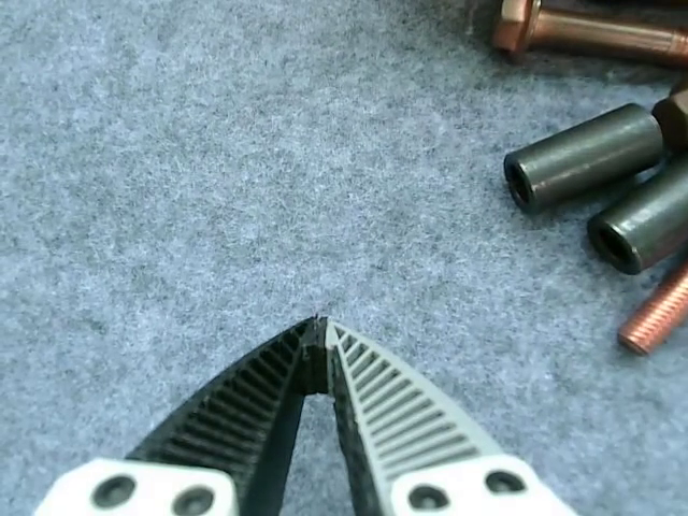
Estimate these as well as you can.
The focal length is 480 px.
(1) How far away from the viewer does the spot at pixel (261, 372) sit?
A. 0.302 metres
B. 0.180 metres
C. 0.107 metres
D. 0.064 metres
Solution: C
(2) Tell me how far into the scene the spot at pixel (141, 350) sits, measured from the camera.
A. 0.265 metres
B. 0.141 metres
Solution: B
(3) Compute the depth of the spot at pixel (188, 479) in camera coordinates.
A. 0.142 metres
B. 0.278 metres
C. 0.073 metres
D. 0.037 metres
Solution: C
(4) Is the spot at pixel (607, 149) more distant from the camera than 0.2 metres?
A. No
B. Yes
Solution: A
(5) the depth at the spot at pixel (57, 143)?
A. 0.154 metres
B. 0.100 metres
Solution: A
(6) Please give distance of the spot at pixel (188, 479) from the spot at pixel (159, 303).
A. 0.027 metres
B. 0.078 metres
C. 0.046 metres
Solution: B
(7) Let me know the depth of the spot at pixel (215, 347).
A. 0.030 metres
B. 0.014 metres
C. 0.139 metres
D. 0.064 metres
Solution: C
